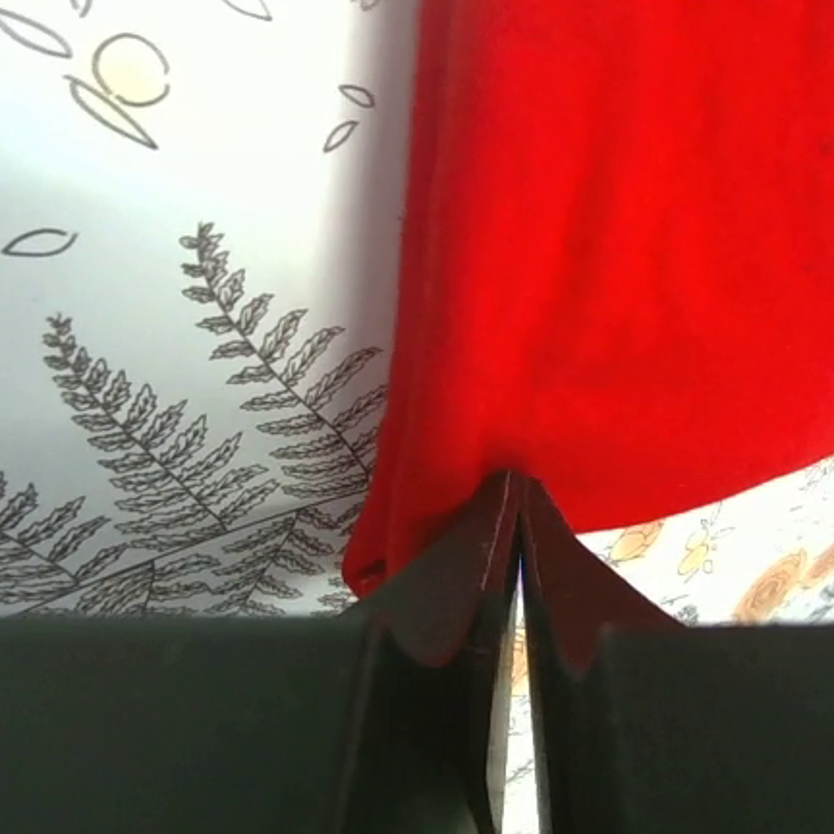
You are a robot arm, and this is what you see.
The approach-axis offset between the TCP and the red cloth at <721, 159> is 0.04 m.
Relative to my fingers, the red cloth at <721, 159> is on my right.
